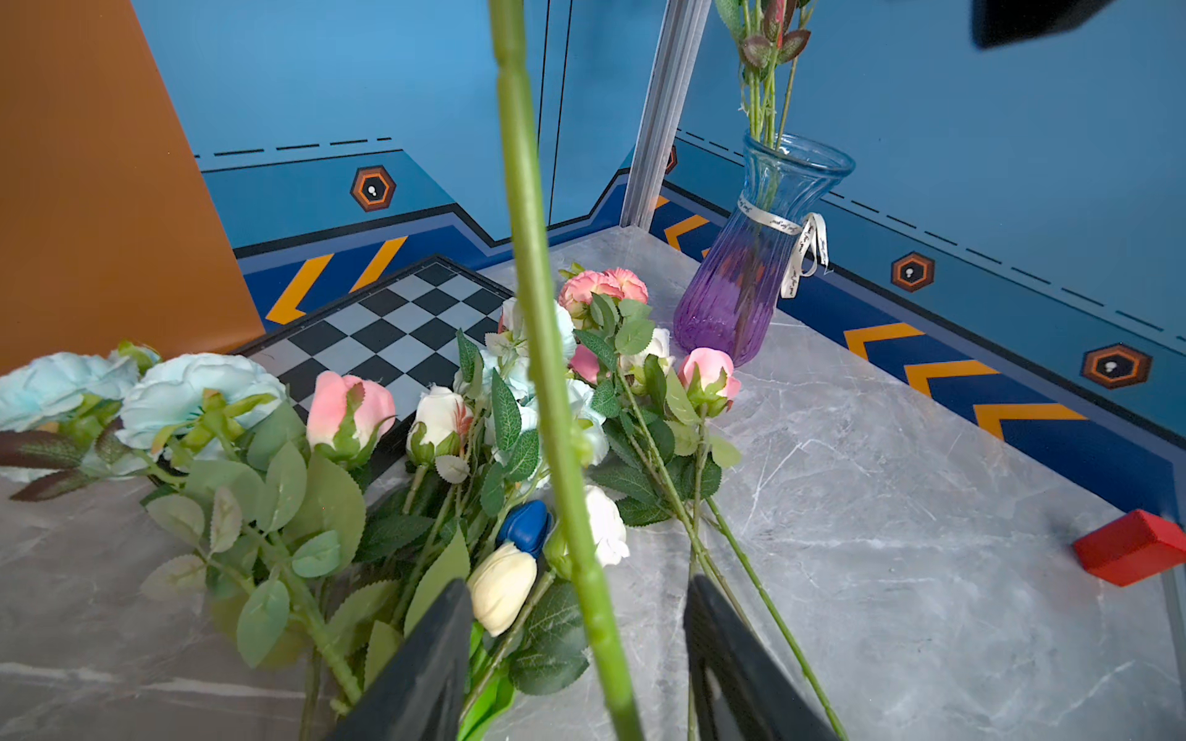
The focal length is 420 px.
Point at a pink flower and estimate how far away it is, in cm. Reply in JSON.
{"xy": [632, 286], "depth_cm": 47.1}
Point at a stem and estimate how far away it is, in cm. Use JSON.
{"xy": [714, 507], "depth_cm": 34.0}
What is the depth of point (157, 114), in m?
0.302
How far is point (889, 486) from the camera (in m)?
0.407
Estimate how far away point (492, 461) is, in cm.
28.6
